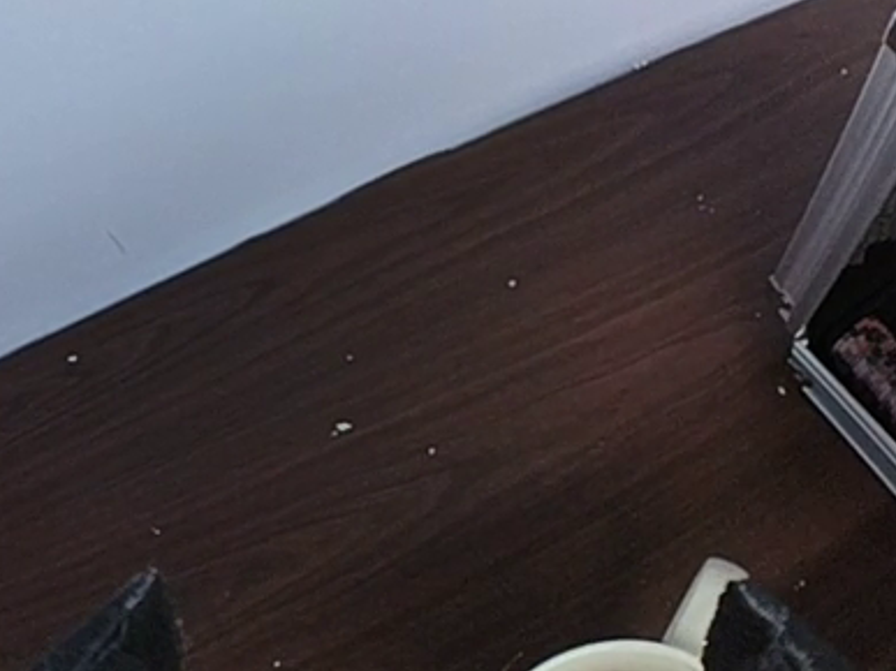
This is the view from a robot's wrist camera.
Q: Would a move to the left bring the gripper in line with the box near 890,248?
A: No.
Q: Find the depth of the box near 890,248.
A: 401 millimeters.
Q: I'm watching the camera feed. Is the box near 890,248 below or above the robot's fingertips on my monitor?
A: Above.
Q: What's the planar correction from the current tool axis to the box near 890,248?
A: 261 millimeters right and 90 millimeters down.
